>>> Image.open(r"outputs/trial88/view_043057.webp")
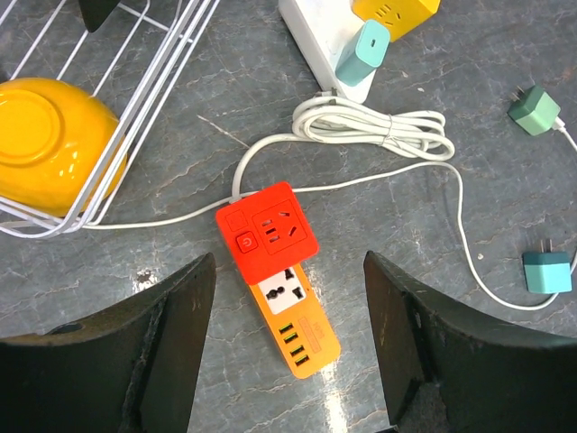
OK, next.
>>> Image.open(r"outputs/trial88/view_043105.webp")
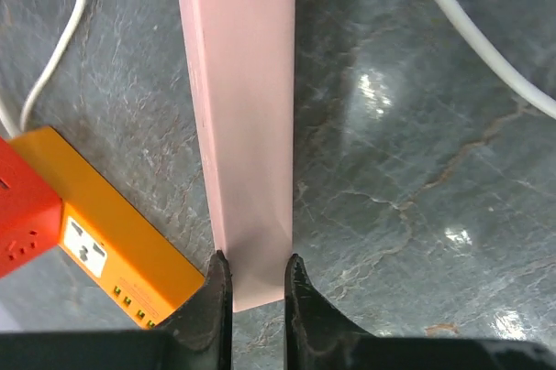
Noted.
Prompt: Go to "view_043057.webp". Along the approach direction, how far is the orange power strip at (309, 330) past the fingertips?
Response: Close to 4.1 cm.

